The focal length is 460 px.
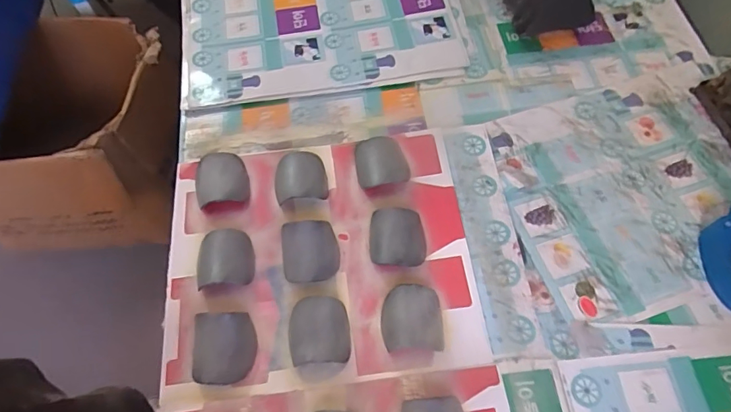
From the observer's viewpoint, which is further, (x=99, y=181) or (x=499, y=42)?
(x=99, y=181)

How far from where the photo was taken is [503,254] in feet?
2.35

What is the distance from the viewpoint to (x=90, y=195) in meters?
1.18

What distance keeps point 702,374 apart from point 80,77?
5.330 ft

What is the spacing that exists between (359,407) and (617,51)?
832 millimetres

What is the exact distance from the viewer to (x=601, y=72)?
89.8 cm

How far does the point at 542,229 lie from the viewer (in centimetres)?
74.1

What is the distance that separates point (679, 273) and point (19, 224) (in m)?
1.61

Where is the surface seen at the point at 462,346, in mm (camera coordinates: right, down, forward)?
(138, 201, 662)

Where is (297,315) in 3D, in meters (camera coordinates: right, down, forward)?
(-0.094, 0.152, 0.642)

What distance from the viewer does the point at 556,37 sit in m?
0.93

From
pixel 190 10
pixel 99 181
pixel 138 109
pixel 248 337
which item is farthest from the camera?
pixel 138 109

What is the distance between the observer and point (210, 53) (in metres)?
0.94

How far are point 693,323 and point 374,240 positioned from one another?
0.48m

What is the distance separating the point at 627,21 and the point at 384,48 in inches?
20.30

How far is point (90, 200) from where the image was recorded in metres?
1.20

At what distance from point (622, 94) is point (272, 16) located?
712 mm

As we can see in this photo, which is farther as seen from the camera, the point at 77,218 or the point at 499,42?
the point at 77,218

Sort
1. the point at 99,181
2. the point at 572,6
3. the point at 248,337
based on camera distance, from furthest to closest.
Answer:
the point at 99,181, the point at 572,6, the point at 248,337

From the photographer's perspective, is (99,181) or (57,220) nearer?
(99,181)

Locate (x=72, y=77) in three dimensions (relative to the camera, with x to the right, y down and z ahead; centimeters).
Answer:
(-87.0, -38.1, 138.0)

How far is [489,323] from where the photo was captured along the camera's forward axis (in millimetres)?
673

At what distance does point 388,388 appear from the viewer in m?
0.64
